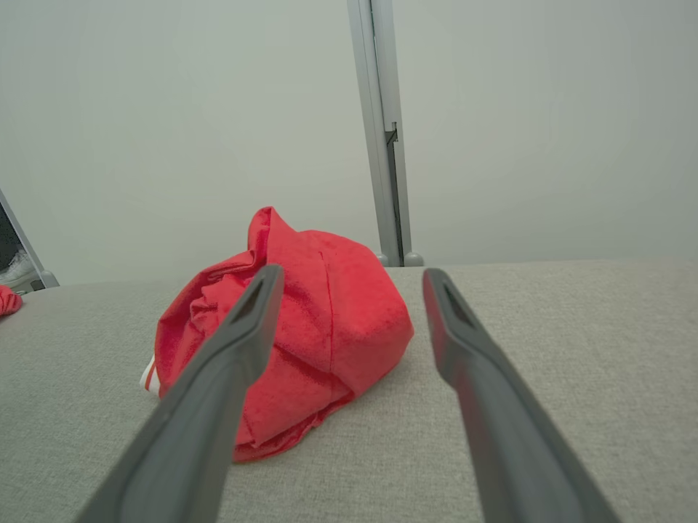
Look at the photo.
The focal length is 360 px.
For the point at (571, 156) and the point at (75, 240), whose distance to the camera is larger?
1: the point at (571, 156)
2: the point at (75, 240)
2: the point at (75, 240)
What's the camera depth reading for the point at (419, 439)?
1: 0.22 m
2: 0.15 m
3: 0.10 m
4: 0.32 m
1: 0.22 m
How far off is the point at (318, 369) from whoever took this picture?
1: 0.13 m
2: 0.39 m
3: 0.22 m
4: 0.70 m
3: 0.22 m
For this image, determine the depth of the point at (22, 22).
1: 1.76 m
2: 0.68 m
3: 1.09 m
2: 0.68 m
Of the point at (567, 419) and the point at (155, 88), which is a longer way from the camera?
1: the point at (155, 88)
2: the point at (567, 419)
1: the point at (155, 88)
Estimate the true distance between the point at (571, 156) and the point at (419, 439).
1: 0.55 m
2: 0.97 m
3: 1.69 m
1: 0.55 m
